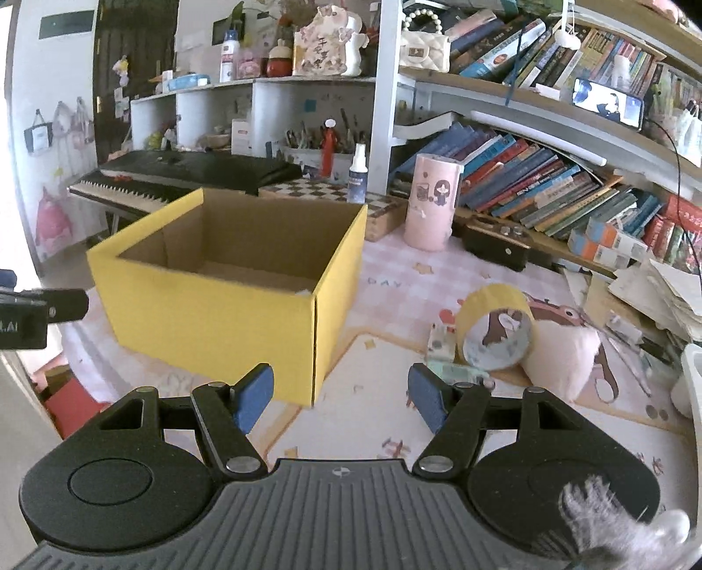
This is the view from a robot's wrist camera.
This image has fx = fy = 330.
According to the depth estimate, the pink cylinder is 49.2 centimeters from the camera.
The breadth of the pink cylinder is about 7.9 centimeters.
